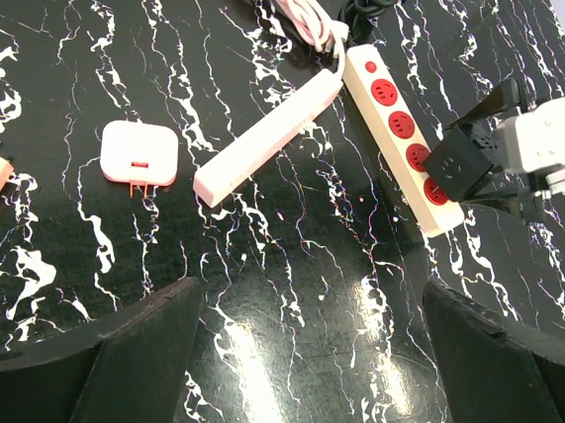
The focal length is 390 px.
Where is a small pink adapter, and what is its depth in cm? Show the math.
Location: (140, 152)
Edges: (136, 185), (142, 123)
Size in pixels = √((142 − 136)² + (185 − 123)²) = 62 px
True size ≈ 5.9 cm
Distance from the camera = focal length × true size ÷ size in pixels = 390 × 5.9 ÷ 62 = 37.1 cm
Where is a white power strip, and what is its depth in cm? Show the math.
Location: (368, 79)
Edges: (351, 47), (447, 230)
Size in pixels = √((447 − 351)² + (230 − 47)²) = 207 px
True size ≈ 24.8 cm
Distance from the camera = focal length × true size ÷ size in pixels = 390 × 24.8 ÷ 207 = 46.7 cm
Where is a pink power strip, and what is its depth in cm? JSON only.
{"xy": [219, 178], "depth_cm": 34.8}
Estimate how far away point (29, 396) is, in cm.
6.1
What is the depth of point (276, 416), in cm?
35.9
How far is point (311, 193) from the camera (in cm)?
42.9
